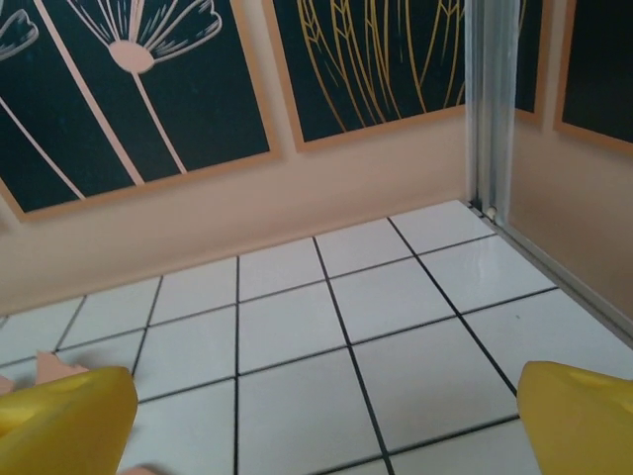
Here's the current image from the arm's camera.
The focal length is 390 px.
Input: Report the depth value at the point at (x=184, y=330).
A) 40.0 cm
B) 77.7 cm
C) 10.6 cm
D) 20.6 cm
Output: A
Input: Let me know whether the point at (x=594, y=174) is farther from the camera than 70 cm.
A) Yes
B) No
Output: B
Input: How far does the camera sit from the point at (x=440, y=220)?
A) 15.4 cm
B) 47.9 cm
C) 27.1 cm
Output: B
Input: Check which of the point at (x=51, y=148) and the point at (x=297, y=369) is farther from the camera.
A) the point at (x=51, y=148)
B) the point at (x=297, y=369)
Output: A
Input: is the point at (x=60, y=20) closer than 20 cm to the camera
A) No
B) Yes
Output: A
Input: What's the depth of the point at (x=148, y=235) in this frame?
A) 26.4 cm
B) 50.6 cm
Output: B
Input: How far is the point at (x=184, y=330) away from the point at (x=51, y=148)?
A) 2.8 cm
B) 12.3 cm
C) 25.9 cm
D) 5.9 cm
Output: C
